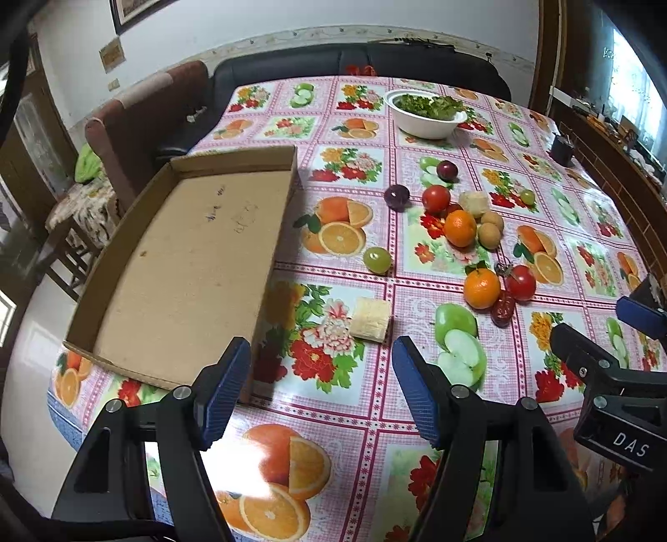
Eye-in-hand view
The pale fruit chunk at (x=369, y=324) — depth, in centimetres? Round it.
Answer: 17 cm
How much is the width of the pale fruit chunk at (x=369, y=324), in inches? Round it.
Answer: 1 in
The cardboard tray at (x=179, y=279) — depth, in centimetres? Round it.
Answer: 23 cm
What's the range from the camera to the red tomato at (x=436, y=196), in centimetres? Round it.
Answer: 24 cm
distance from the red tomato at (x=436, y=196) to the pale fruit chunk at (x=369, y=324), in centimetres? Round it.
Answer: 17 cm
